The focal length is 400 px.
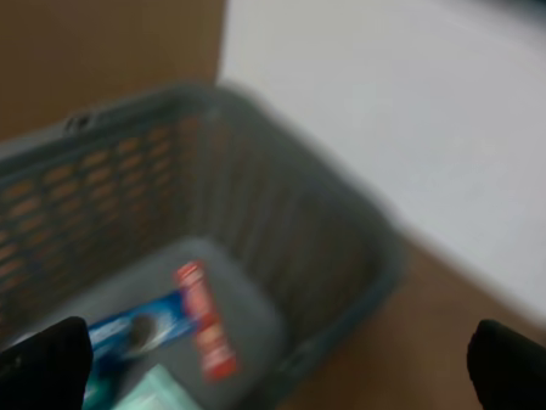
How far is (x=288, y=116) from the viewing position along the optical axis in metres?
0.747

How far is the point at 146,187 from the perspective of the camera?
46.7 centimetres

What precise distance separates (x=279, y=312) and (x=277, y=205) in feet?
0.543

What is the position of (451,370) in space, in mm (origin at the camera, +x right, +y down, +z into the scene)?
(256, 237, 563)

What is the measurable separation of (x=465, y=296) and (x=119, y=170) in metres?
0.561

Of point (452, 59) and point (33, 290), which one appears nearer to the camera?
point (33, 290)

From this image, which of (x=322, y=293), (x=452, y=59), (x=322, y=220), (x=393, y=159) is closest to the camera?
(x=322, y=220)

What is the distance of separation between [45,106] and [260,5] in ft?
1.230

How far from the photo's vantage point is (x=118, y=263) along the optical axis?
0.519 meters

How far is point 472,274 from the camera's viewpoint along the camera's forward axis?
670 mm

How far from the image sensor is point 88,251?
46.2 cm

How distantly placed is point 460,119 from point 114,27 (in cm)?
50.5

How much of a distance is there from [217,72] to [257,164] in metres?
0.419

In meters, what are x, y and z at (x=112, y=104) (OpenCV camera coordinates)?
(-0.154, -0.097, 0.378)

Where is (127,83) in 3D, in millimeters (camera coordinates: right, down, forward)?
(-234, -195, 632)

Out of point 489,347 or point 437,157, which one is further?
point 437,157

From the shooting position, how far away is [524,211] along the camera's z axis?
0.556 metres

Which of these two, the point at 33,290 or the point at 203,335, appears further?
the point at 203,335

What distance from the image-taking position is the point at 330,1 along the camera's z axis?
0.584 metres

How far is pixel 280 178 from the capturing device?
16.58 inches

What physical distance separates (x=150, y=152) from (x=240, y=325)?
0.246 m

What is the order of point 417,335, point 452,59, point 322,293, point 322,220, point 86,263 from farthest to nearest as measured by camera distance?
point 417,335 > point 452,59 > point 86,263 > point 322,293 > point 322,220

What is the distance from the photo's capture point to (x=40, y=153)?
343 mm
